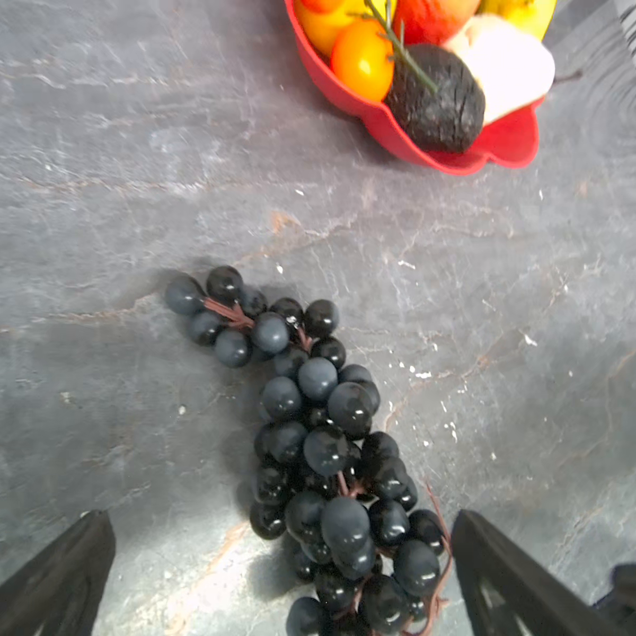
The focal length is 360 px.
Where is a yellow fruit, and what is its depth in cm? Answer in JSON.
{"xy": [324, 25], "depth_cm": 20.5}
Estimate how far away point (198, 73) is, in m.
0.216
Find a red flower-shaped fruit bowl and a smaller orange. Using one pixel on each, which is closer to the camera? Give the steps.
Red flower-shaped fruit bowl: at (507, 140), depth: about 27.1 cm
Smaller orange: at (362, 49), depth: about 19.9 cm
Comparison: 19.9 < 27.1
Closer to the camera: smaller orange
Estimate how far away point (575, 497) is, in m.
0.282
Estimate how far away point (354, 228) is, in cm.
24.2
